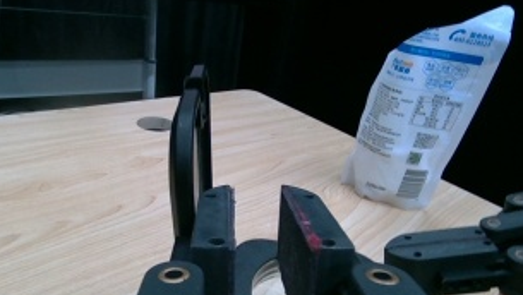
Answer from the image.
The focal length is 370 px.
Q: Sweeping your gaze up the frame from its lower edge, which would you notice first, the white pouch or the barcode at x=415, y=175?
A: the barcode
Q: To hold on to the white pouch for as long as possible while panning, which way should the camera go, right or left?
A: right
Q: In a left-right mirrored copy of this photo, which side shows the barcode, left or right?
A: left
Q: Which half of a non-mirrored copy of this photo contains the barcode, right or left?
A: right
Q: Suppose you stand behind the camera facing the same way. Which shoulder, right or left, is the white pouch closer to?
A: right
